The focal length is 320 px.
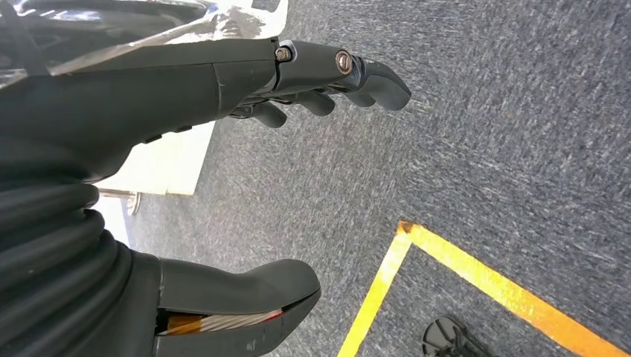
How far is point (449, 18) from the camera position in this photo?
620 mm

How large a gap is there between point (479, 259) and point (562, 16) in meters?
0.399

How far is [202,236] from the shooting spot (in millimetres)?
1242

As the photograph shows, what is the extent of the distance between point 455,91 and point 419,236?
0.910 feet

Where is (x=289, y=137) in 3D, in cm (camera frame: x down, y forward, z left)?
(-11.0, 92.7, 7.6)

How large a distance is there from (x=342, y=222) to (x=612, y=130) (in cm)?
48.7

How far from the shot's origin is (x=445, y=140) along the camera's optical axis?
59.2cm

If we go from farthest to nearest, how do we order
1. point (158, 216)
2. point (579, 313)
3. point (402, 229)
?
1. point (158, 216)
2. point (402, 229)
3. point (579, 313)

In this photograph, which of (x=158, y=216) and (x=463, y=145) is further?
(x=158, y=216)

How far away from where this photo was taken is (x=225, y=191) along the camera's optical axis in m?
1.153

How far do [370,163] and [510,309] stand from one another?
36.4cm

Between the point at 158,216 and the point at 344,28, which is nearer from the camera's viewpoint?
the point at 344,28

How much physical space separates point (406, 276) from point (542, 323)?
217 millimetres

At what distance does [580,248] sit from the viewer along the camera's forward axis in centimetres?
43.5

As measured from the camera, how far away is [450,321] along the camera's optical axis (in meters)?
0.527

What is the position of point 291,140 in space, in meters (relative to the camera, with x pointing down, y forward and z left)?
(-0.102, 0.917, 0.071)

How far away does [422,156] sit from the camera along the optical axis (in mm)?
619

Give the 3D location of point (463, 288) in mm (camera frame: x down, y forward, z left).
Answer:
(188, 533, -245)

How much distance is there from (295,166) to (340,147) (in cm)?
16.8

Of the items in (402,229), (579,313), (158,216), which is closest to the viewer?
(579,313)

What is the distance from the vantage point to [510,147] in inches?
20.21

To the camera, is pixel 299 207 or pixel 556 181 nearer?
pixel 556 181

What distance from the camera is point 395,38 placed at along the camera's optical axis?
703 millimetres
